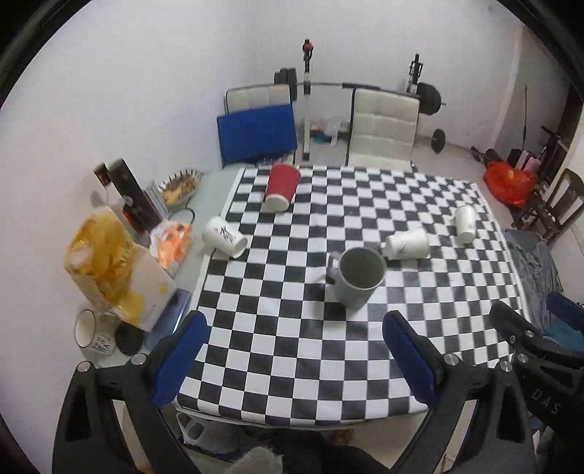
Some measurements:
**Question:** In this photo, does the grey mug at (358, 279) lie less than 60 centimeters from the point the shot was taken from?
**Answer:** yes

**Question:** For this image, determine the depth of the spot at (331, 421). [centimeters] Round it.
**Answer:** about 31 centimeters

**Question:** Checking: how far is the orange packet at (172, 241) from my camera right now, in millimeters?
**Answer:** about 492 millimeters

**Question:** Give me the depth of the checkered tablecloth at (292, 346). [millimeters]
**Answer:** about 394 millimeters

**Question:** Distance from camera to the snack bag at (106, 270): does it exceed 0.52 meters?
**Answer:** no

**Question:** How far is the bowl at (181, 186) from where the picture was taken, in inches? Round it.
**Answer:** about 26 inches

